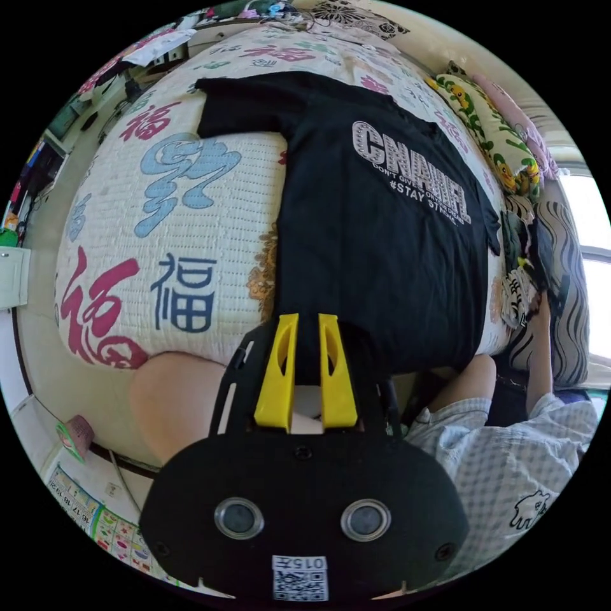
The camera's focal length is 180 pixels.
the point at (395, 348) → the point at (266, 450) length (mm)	297
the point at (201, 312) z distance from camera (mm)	187
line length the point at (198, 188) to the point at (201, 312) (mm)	167
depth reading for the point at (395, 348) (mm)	289
